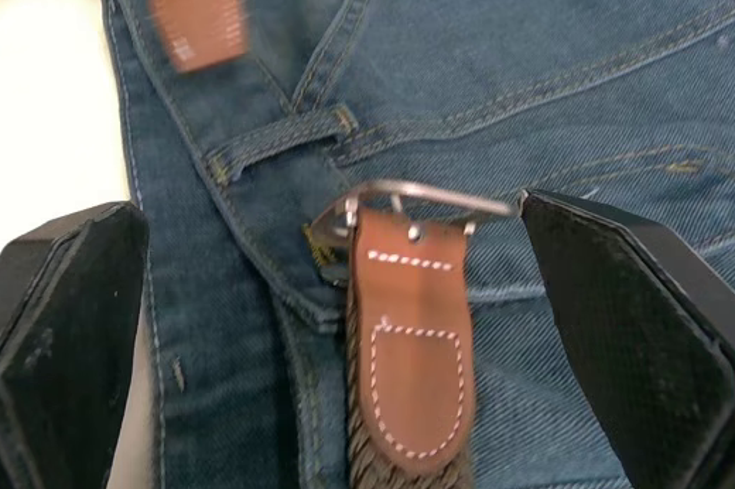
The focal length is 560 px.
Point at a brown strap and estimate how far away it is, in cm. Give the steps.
Location: (409, 318)
Opposite edges: (348, 357), (472, 357)
Apparent size = 472 - 348 = 124 px
Real size: about 2.7 cm
Depth = focal length * real size / apparent size = 560 * 2.7 / 124 = 12.2 cm
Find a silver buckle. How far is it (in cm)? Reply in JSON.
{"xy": [334, 226], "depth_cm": 14.3}
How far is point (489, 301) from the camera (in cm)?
14.9
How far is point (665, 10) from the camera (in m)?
0.227
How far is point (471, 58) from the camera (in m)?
0.225
